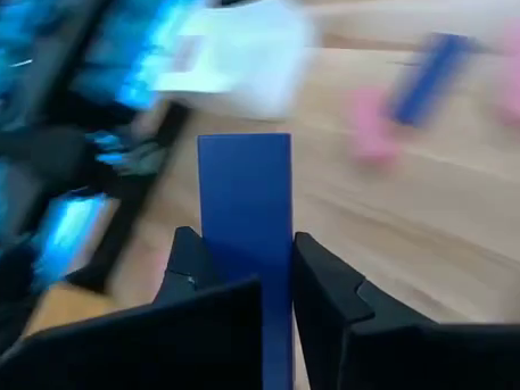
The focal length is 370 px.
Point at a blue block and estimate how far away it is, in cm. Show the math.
Position in the image: (450, 48)
Edge pixels: (401, 122), (457, 35)
Size in pixels = sqrt((457 - 401)^2 + (122 - 35)^2) = 103 px
Real size: about 7.7 cm
Depth = focal length * real size / size in pixels = 370 * 7.7 / 103 = 27.7 cm
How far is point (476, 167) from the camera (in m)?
0.25
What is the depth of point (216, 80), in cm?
53.9
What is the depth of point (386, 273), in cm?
27.3
